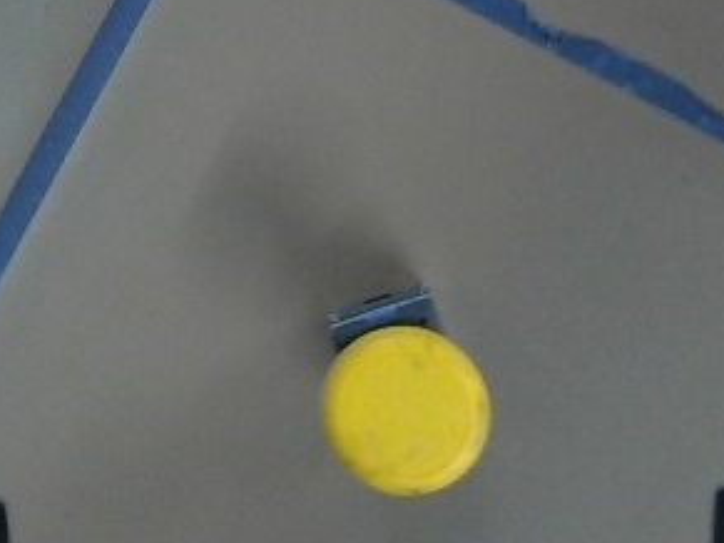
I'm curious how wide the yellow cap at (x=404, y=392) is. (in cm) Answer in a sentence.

The yellow cap at (x=404, y=392) is roughly 3.8 cm across.

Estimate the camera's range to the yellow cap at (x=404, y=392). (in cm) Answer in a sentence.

From the viewpoint of this photo, the yellow cap at (x=404, y=392) is 26.6 cm away.

